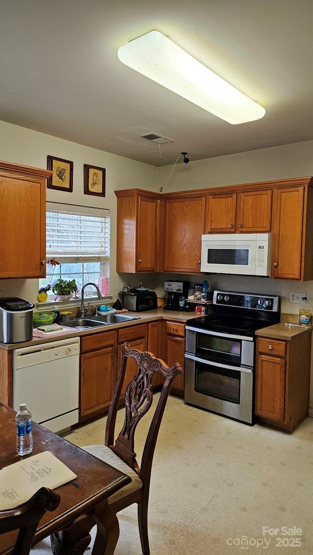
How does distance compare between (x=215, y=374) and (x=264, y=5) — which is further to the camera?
(x=215, y=374)

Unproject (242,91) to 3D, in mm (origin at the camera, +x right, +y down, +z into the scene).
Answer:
(597, -1293, 2605)

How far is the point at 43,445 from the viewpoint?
1560 mm

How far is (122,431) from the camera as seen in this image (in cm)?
204

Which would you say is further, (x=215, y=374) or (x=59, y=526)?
(x=215, y=374)

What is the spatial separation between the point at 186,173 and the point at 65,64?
2535 millimetres

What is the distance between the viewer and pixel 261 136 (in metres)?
3.51

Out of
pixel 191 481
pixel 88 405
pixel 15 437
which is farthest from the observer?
pixel 88 405

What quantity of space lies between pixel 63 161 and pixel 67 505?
318 centimetres

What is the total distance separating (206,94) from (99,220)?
212 cm

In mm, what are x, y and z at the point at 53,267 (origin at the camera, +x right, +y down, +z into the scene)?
(-1028, -95, 3742)

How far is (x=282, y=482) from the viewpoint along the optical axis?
103 inches

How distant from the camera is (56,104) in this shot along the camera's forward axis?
111 inches

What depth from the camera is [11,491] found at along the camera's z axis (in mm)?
1240

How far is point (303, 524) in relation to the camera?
2199 millimetres

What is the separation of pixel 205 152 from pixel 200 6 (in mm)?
2431

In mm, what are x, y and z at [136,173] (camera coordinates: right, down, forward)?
(-248, -1275, 4578)

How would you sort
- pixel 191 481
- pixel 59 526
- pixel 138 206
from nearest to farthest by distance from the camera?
pixel 59 526 → pixel 191 481 → pixel 138 206

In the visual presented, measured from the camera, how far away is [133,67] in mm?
2031

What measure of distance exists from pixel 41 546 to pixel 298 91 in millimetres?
3157

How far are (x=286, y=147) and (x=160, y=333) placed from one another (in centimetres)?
233

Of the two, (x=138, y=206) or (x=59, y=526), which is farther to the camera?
(x=138, y=206)

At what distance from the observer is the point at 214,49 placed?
6.73 feet
